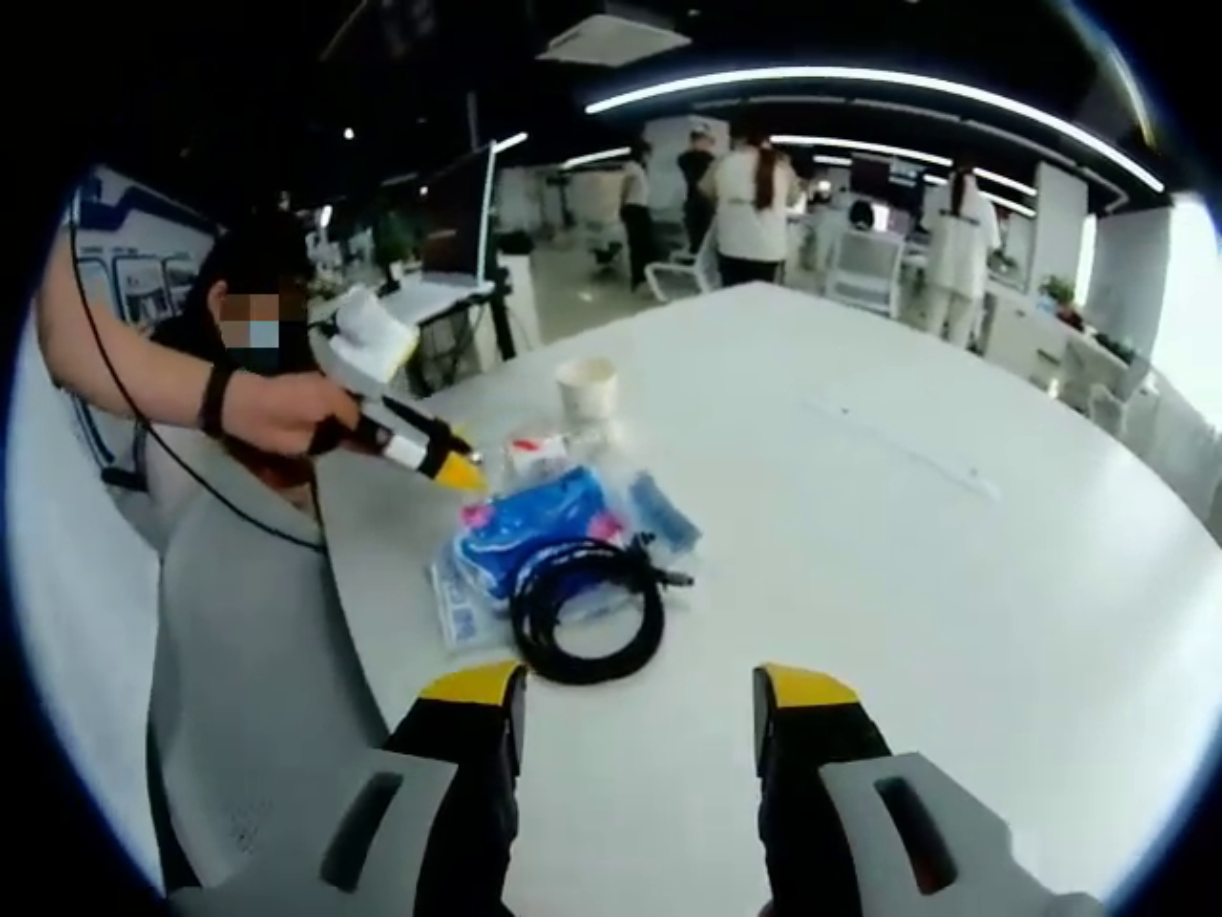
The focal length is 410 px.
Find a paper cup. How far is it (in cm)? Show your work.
Position in the image: (583, 400)
Edges: (560, 390), (615, 390)
Apparent size = 615 − 560 = 55 px
Real size ≈ 5.7 cm
Distance from the camera = focal length × real size / apparent size = 410 × 5.7 / 55 = 42.5 cm
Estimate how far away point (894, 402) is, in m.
0.496
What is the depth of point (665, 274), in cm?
220.0
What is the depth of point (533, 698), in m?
0.234
